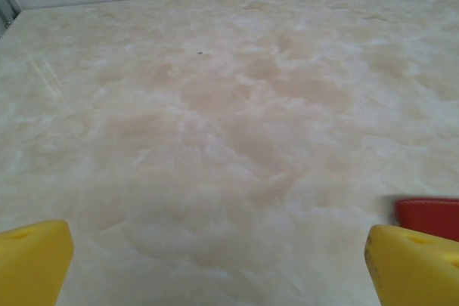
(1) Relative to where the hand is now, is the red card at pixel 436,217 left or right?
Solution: Right
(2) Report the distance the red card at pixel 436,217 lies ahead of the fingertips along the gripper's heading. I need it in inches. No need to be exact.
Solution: 3 inches
